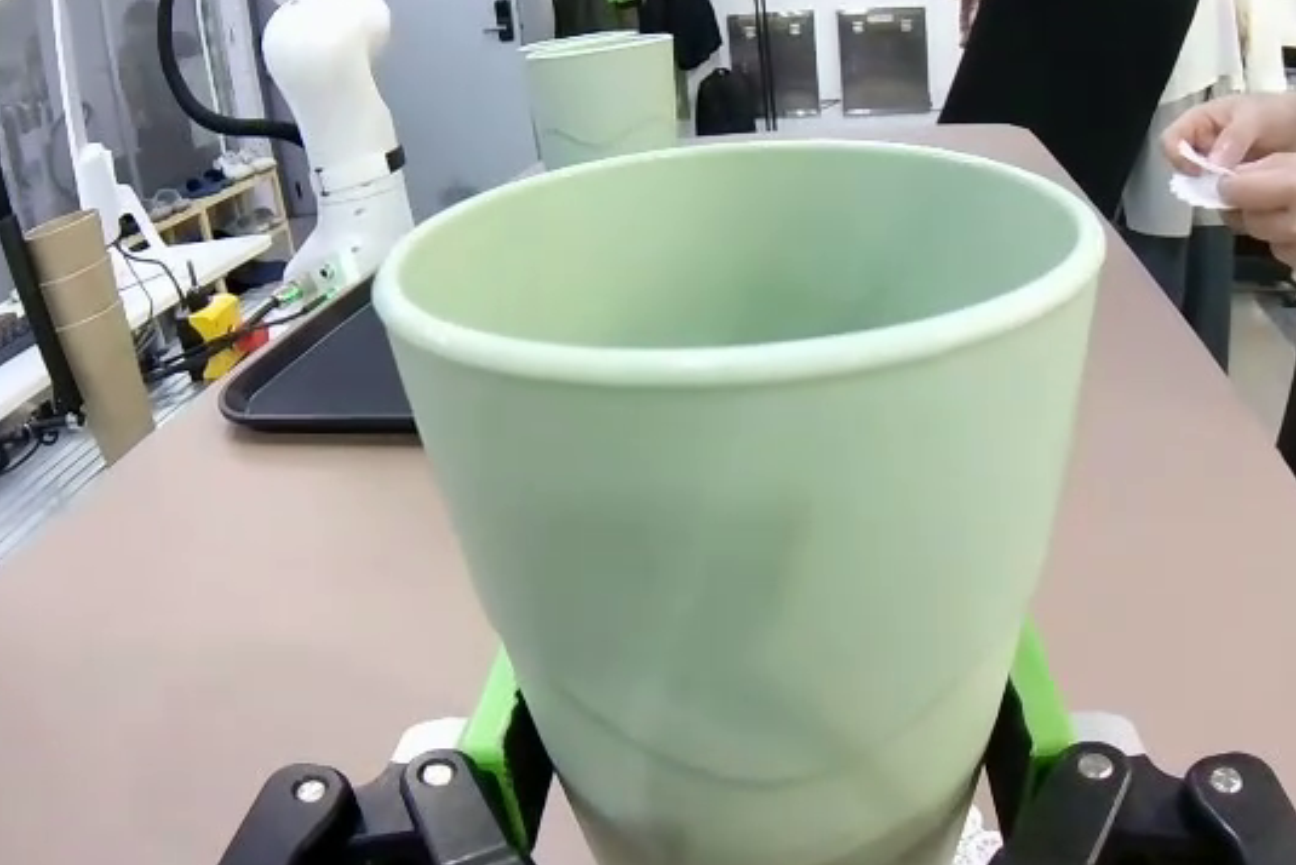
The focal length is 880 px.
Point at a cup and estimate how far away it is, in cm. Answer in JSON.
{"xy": [742, 391], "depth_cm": 6.2}
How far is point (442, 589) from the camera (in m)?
0.302
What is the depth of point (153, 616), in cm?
28.9
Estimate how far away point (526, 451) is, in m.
0.069
